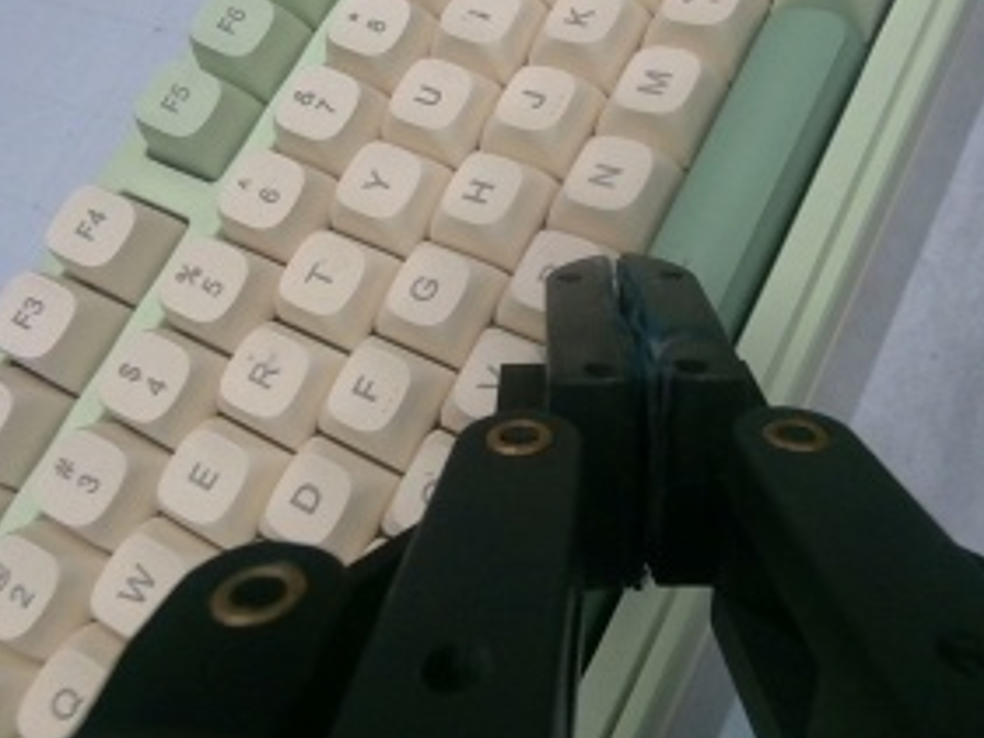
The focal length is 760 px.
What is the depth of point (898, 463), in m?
0.12
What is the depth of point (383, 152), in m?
0.13
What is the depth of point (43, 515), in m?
0.12
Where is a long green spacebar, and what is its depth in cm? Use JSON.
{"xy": [719, 236], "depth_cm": 11.5}
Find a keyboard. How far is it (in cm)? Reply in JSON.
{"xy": [435, 120], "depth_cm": 13.3}
